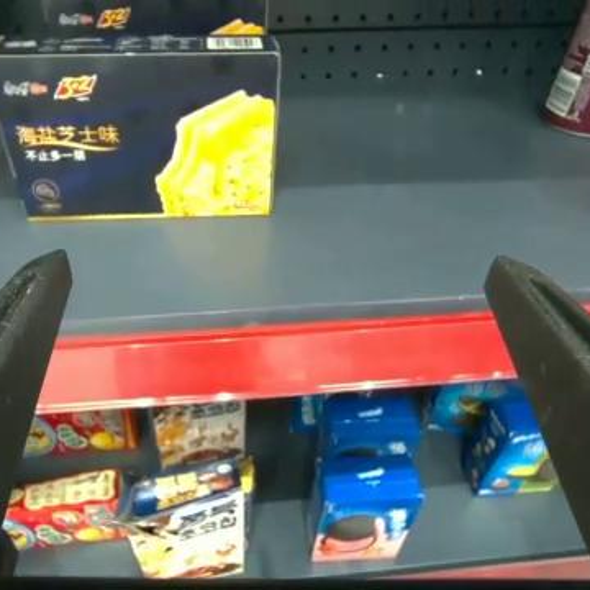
Would you say the blue box is wider than 70 millimetres?
Answer:
Yes.
From end to end, how long is the blue box? Give it in mm.
Answer:
I'd guess 154 millimetres.
Range to the blue box? Give it in mm.
Answer:
Close to 308 millimetres.
